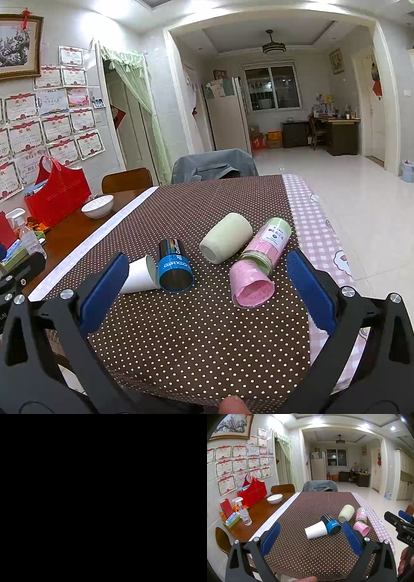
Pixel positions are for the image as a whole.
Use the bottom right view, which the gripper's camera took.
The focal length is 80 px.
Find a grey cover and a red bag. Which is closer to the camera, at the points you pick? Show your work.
Grey cover: at (320, 486), depth ≈ 114.9 cm
Red bag: at (252, 492), depth ≈ 75.4 cm
Depths: 75.4 < 114.9
Closer to the camera: red bag
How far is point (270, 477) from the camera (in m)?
1.38
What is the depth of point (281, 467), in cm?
226.6
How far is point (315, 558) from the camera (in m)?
0.24
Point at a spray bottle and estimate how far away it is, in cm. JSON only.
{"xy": [244, 513], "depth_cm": 41.1}
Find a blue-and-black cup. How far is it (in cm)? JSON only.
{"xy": [331, 526], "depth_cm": 33.0}
